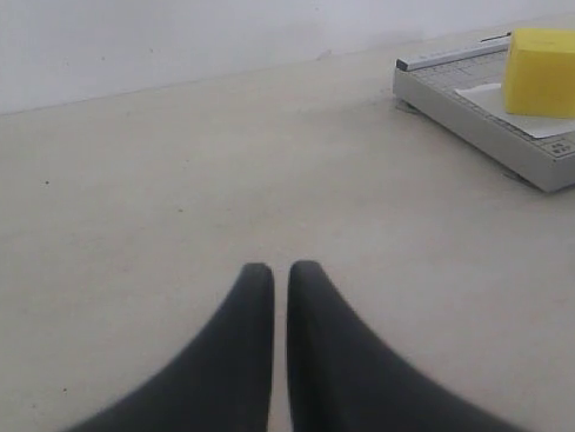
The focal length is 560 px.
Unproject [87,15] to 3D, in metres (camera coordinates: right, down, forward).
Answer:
(-0.214, -0.214, 0.592)

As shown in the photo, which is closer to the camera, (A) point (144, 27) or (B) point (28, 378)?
(B) point (28, 378)

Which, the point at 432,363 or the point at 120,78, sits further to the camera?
the point at 120,78

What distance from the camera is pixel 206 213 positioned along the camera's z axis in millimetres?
456

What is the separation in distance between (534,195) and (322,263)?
7.71 inches

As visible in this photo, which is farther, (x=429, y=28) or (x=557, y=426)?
(x=429, y=28)

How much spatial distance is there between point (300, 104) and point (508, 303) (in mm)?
328

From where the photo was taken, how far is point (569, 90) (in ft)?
1.599

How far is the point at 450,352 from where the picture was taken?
0.345m

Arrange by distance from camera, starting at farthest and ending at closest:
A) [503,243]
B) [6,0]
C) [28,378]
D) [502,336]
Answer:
[6,0] → [503,243] → [502,336] → [28,378]

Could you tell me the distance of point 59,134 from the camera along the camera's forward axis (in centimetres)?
56.5

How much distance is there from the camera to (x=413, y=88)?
1.932 ft

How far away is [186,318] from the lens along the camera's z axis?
36.6 centimetres

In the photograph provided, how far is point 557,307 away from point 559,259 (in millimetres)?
50

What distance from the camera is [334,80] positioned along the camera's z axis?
670mm

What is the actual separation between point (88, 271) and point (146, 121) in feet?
0.757

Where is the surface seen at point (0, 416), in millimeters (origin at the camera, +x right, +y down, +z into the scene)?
(-154, 106, 312)

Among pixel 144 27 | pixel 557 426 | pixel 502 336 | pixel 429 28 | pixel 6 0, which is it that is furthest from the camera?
pixel 429 28

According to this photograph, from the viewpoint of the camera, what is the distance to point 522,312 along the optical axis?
37.0 centimetres

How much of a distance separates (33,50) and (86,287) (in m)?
0.331

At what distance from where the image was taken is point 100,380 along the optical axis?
1.083 ft

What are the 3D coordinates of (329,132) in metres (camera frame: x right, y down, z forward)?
(0.043, -0.084, 0.566)

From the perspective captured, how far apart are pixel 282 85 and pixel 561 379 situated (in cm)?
44.1
